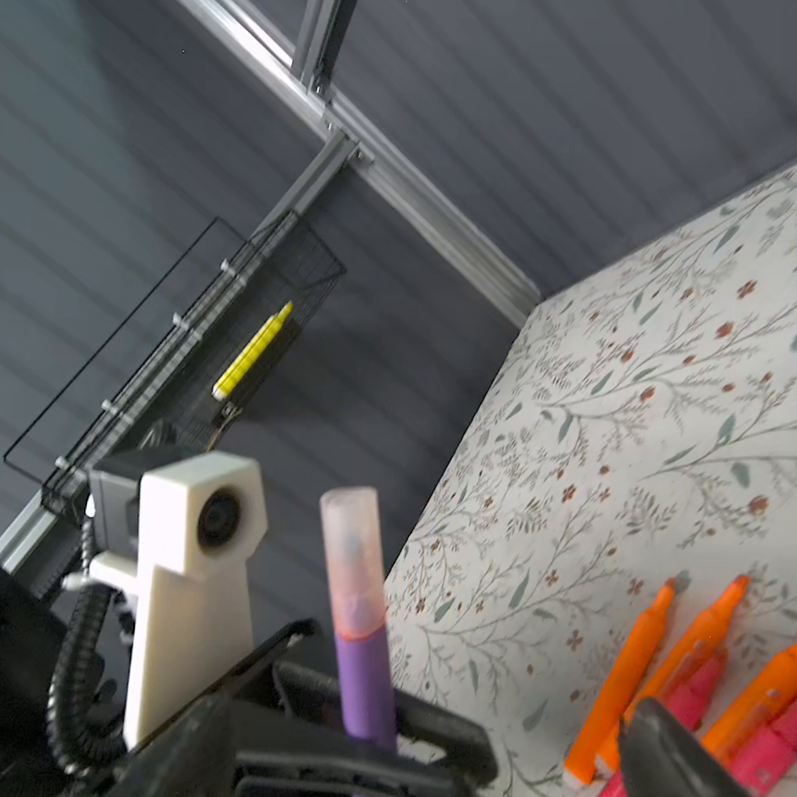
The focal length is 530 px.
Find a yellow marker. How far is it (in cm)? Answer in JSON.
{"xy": [270, 328], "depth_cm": 55.9}
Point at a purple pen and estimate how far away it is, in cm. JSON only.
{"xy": [349, 508], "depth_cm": 13.6}
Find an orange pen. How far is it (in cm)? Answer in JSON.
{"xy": [646, 635], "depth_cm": 30.1}
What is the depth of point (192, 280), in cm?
67.4
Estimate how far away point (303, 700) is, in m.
0.172
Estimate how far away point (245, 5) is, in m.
0.713
